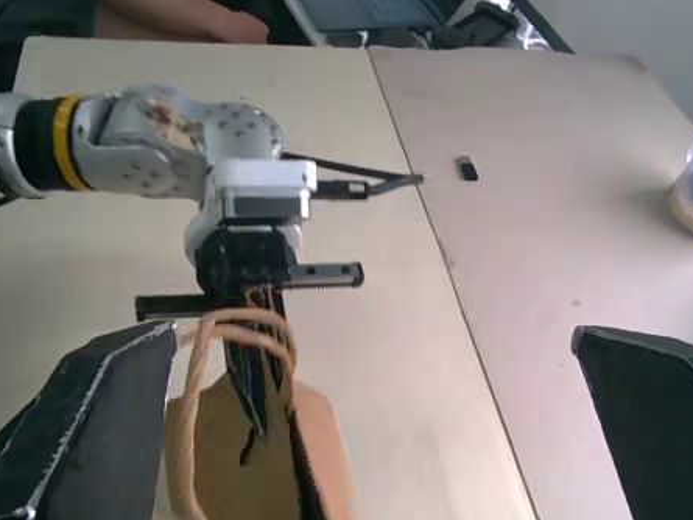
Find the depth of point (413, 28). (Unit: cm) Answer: about 105.3 centimeters
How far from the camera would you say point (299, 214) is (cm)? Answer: about 30.2 centimeters
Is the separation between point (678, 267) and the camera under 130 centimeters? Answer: yep
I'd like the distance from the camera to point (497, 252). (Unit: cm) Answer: about 55.9 centimeters
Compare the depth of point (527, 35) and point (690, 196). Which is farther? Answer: point (527, 35)
